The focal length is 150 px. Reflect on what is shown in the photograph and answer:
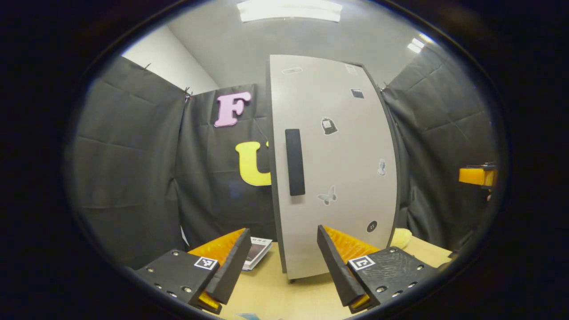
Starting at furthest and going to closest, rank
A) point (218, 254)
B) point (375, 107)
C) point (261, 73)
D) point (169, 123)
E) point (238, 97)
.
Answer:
point (261, 73) > point (238, 97) > point (169, 123) > point (375, 107) > point (218, 254)

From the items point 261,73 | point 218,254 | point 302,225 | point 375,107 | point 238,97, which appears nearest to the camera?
point 218,254

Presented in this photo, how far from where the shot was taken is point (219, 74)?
1.972m

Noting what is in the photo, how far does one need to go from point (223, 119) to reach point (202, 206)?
2.382 feet

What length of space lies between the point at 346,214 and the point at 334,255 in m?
0.326

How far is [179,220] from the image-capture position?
730 mm

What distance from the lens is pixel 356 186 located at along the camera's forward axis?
368 mm

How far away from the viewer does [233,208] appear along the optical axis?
81.8cm

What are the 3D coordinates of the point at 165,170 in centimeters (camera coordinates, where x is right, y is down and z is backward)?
(-79.9, 6.9, -71.1)

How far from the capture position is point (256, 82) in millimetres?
1052

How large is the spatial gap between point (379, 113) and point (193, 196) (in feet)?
3.746

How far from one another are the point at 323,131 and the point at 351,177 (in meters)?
0.168

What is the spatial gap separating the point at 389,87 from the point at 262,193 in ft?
6.337

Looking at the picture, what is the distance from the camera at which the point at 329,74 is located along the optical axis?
1.339ft

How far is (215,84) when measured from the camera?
2171 millimetres

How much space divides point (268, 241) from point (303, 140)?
24.11 inches

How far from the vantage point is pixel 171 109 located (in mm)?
800

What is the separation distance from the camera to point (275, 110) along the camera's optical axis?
0.383 metres

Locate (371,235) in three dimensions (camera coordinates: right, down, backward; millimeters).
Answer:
(298, 283, -351)

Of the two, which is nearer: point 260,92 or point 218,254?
point 218,254

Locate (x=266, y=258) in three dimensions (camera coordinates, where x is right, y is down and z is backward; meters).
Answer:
(-0.093, 0.589, -0.588)

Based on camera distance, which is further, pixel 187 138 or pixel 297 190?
pixel 187 138

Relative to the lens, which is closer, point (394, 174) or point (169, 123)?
point (394, 174)
